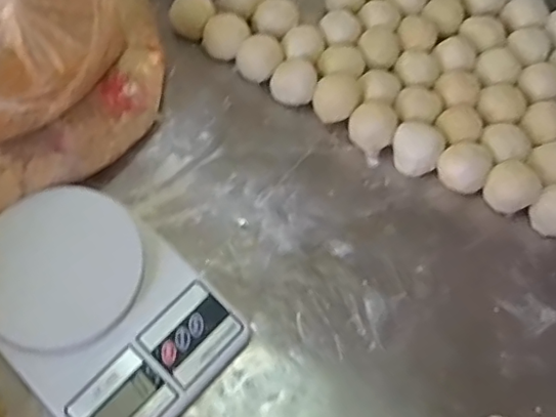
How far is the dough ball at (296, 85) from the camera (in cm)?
57.1
